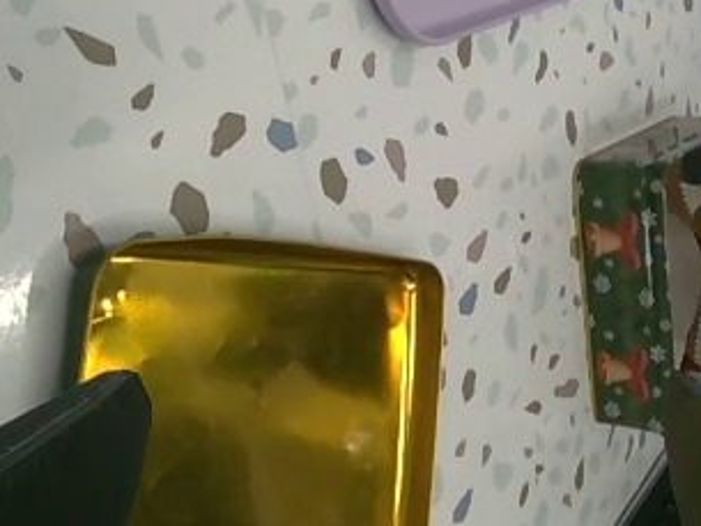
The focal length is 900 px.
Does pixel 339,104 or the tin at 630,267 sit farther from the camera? the tin at 630,267
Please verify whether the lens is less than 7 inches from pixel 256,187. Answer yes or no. no
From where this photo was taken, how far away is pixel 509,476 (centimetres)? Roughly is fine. 48 centimetres
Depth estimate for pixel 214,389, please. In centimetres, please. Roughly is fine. 32 centimetres
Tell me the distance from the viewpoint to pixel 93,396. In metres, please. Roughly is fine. 0.13 metres
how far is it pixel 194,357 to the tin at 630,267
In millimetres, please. 286 millimetres
